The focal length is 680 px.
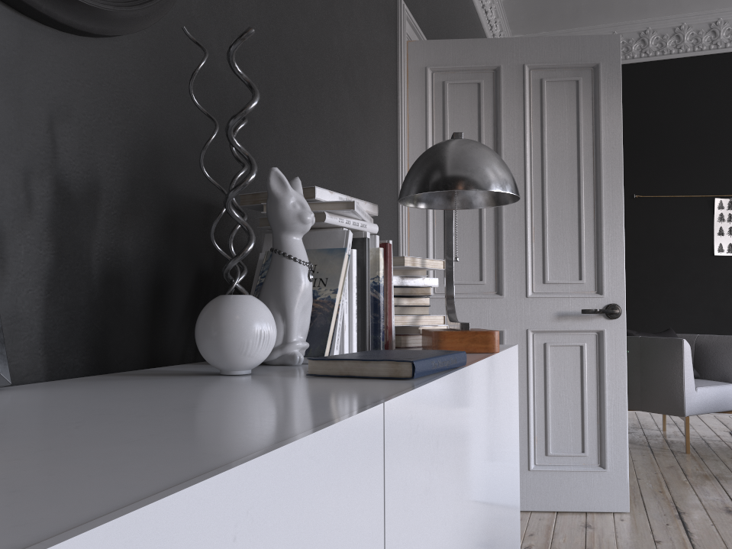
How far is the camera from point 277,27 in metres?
2.05

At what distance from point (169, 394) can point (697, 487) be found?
12.3 feet

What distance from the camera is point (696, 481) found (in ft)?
12.9

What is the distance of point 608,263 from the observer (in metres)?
3.36

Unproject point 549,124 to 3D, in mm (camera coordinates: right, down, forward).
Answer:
(930, -756, 3442)

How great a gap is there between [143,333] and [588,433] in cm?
258

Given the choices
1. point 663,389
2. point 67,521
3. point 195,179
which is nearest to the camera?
point 67,521

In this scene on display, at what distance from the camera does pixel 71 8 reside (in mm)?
1165

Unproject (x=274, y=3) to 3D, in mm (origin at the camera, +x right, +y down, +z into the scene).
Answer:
(-273, -806, 2032)

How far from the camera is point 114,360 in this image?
1.31 metres

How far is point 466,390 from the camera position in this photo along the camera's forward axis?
1.27m

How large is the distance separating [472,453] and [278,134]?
115 cm

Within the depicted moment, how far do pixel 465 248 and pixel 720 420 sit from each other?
4.09 meters

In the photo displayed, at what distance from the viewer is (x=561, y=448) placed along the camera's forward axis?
335 centimetres

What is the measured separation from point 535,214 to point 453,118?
2.10 ft

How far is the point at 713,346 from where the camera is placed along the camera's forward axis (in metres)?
5.23

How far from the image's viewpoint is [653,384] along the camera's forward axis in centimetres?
488

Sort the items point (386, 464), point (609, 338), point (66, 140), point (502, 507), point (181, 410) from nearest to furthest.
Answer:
1. point (181, 410)
2. point (386, 464)
3. point (66, 140)
4. point (502, 507)
5. point (609, 338)

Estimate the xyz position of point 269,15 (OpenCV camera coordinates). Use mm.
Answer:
(-284, -757, 1997)

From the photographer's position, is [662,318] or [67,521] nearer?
[67,521]

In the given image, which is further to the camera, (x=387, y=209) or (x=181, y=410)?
(x=387, y=209)

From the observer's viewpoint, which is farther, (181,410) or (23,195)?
(23,195)

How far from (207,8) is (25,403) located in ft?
3.94
